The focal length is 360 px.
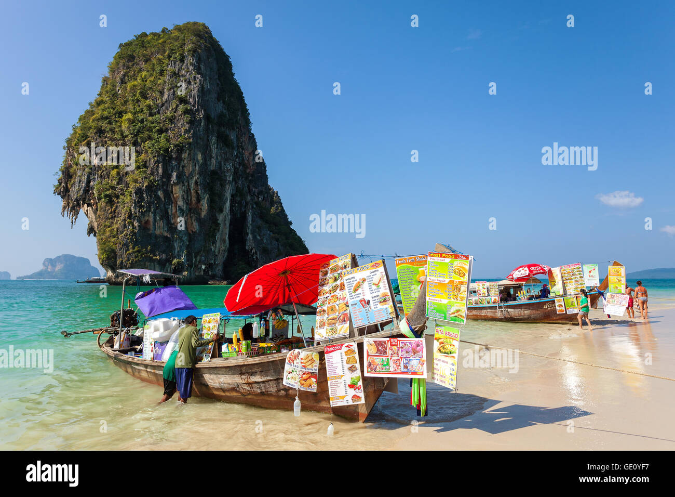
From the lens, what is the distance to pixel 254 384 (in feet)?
21.9

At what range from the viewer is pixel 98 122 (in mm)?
50594

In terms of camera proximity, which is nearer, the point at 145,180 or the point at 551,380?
the point at 551,380

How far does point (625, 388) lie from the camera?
6.67 metres

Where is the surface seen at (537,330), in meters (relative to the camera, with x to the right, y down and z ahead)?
(8.98, 3.67, 16.23)

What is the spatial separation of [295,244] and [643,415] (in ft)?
221

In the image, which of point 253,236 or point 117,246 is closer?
point 117,246

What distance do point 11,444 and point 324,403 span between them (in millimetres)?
5069

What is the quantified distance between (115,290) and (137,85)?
29.6m

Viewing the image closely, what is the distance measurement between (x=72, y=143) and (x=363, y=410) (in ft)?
207

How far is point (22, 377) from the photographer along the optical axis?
9836 millimetres

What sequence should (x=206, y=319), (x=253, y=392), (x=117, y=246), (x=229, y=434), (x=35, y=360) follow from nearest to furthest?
(x=229, y=434) < (x=253, y=392) < (x=206, y=319) < (x=35, y=360) < (x=117, y=246)

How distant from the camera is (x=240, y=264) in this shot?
5819cm

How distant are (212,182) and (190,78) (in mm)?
14955

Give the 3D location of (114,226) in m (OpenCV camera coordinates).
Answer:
(-29.48, -2.92, 47.81)

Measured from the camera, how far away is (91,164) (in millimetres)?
49906

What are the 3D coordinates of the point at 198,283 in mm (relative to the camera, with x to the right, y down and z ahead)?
(-20270, 5096, 52594)

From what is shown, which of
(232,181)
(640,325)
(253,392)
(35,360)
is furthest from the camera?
(232,181)

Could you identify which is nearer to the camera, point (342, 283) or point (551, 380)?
point (342, 283)

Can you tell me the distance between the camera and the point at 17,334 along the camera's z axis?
1664cm

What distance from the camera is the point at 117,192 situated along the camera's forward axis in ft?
159

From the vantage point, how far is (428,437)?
16.4 ft
